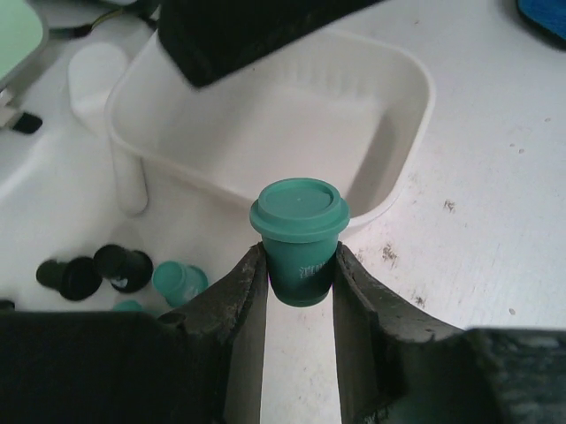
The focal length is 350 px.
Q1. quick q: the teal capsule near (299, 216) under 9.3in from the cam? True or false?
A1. true

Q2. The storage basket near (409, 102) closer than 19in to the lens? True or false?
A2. true

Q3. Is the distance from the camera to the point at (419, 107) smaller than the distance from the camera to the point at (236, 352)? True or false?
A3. false

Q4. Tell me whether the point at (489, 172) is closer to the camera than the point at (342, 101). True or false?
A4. true

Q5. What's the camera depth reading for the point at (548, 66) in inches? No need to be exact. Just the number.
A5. 12

